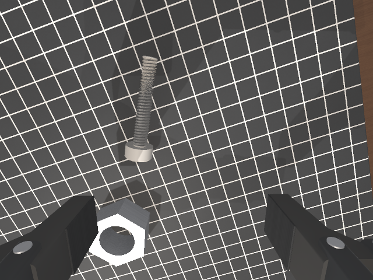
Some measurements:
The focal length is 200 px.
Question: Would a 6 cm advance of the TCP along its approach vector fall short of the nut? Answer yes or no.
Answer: No.

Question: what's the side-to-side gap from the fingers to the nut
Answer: The left-right offset of the nut with respect to the end effector is 4.1 cm left.

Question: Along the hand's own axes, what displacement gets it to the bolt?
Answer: The three-part move needed to put the fingertips on the bolt is 2.1 cm left, 4.3 cm up and 1.9 cm forward.

